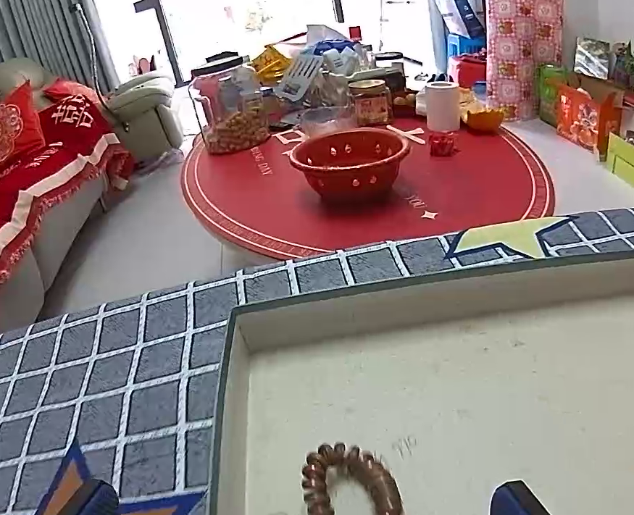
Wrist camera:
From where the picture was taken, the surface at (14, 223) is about 110 cm away.
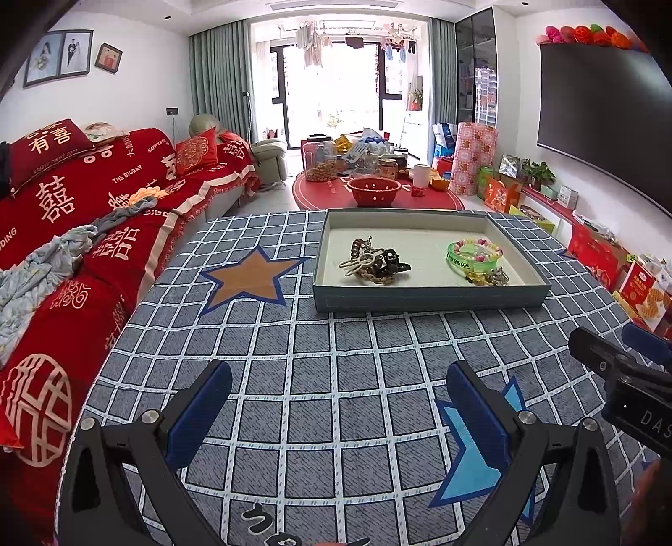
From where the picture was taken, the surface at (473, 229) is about 42 cm away.
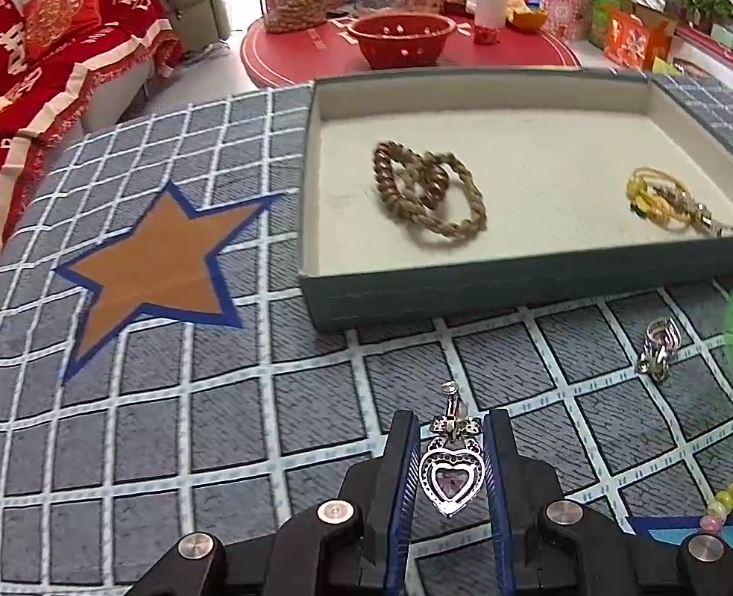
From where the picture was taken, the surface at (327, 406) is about 18 cm away.
